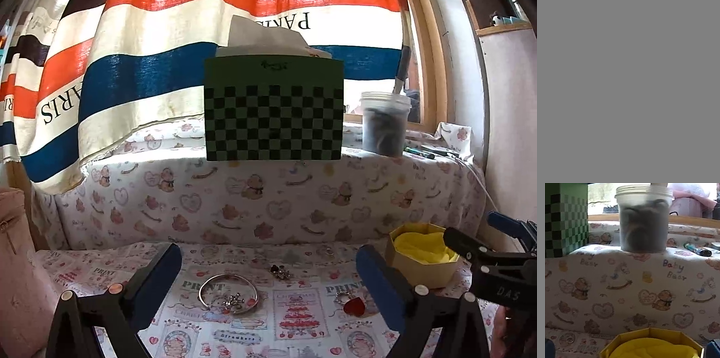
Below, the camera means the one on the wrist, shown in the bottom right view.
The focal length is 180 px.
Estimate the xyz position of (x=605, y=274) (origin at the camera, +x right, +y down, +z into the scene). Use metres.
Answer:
(-0.040, 0.005, 0.266)

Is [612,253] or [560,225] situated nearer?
[560,225]

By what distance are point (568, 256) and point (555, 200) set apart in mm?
90

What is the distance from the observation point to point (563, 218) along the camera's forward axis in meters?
0.235

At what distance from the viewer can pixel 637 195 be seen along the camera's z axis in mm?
247

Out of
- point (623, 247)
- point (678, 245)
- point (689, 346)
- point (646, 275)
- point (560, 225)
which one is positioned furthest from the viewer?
point (678, 245)

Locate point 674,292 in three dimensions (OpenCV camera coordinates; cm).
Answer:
(6.3, 3.2, 26.2)

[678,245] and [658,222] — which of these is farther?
[678,245]

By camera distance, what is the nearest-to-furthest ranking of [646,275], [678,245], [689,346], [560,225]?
[689,346] < [560,225] < [646,275] < [678,245]

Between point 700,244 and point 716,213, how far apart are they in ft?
0.537

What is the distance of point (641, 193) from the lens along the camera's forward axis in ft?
0.799

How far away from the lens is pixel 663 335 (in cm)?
24.3

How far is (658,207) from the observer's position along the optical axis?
0.839 feet

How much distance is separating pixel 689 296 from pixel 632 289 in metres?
0.087

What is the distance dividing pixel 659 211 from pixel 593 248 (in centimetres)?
12.2

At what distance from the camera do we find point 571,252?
0.887 feet

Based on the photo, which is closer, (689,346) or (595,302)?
(689,346)

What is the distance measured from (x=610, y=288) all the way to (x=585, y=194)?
194mm

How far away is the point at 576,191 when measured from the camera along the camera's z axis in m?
0.275

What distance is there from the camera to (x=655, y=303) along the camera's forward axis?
0.273m

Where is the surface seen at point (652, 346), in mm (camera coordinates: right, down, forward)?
(27, 105, 230)

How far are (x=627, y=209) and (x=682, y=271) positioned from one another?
0.123 metres

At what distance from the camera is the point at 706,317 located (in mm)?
270
